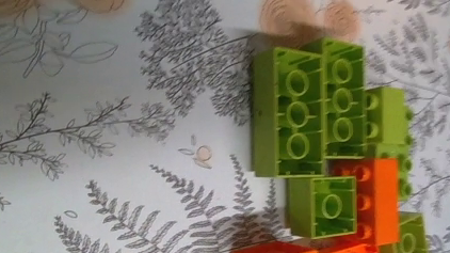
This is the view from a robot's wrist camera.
<question>Which way should a virtual pan shift the view, right or left, so that the green brick seen at [322, 203] drifts toward the centre?</question>
<answer>right</answer>
<question>Nudging the green brick seen at [322, 203] so it sits further from the image's vertical centre line means moving it which way, right or left?</question>
<answer>right</answer>
